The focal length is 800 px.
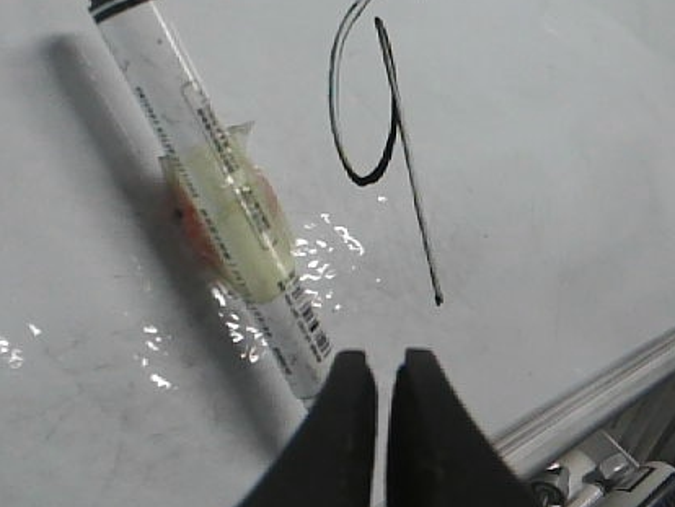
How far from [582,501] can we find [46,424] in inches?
16.04

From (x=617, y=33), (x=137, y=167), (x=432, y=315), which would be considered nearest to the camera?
(x=137, y=167)

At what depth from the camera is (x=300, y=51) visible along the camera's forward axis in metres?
0.252

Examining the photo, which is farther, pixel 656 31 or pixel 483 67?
pixel 656 31

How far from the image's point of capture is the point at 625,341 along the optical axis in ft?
1.251

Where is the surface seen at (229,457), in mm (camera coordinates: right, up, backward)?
(-28, -52, -217)

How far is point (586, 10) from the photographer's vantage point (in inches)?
15.45

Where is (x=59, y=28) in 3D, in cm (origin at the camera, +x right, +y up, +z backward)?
(-6.7, 5.5, -19.6)

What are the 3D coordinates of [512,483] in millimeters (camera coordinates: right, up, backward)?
(17, -23, -82)

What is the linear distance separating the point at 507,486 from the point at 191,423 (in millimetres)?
141

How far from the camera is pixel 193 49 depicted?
0.732 ft

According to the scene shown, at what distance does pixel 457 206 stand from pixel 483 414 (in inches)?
3.01

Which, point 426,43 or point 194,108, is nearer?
point 194,108

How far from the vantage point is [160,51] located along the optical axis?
183 millimetres

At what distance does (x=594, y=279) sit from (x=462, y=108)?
115mm

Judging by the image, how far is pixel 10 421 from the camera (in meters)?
0.182

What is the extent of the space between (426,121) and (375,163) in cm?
3.5

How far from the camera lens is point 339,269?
0.253 meters

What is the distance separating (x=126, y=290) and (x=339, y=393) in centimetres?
11.5

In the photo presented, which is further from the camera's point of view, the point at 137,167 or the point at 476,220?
the point at 476,220

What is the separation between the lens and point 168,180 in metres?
0.204

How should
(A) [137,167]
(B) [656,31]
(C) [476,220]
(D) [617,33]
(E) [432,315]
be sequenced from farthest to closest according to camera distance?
1. (B) [656,31]
2. (D) [617,33]
3. (C) [476,220]
4. (E) [432,315]
5. (A) [137,167]

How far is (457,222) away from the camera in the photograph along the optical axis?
0.980ft
